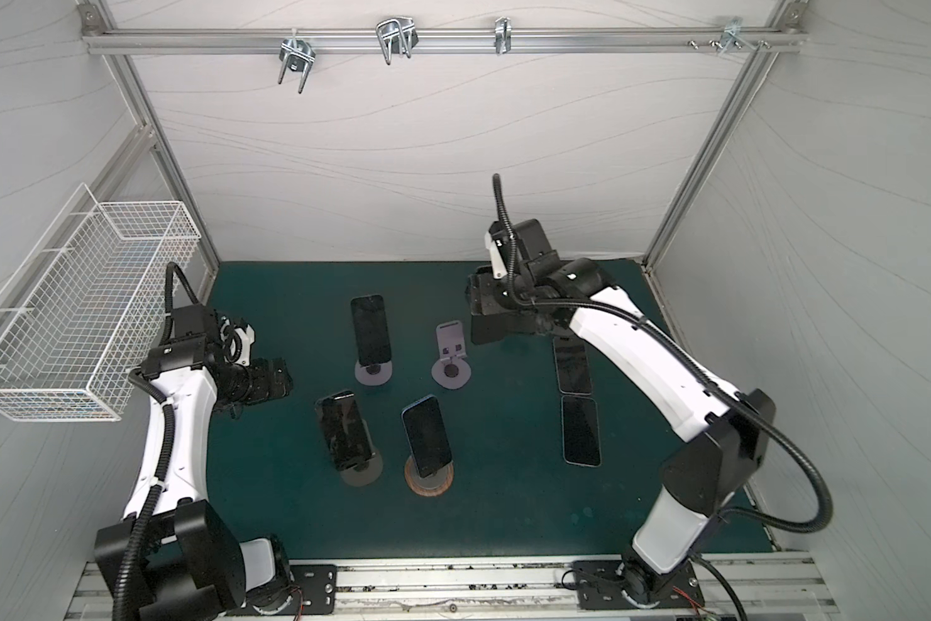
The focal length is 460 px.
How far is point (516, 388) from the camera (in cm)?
101.0
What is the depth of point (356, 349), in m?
0.960
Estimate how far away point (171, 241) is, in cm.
73.8
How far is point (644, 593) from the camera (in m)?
0.667
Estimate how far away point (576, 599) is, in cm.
74.9
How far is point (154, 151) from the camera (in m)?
0.984
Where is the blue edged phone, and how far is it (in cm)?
(424, 426), 78.4 cm
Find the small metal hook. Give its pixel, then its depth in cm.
(503, 40), 80.2 cm
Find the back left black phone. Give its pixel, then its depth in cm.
(371, 333), 96.0 cm
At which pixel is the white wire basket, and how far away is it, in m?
(66, 331), 0.699 m
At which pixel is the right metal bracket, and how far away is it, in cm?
(732, 35), 78.7 cm
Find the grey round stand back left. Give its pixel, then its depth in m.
(379, 375), 1.024 m
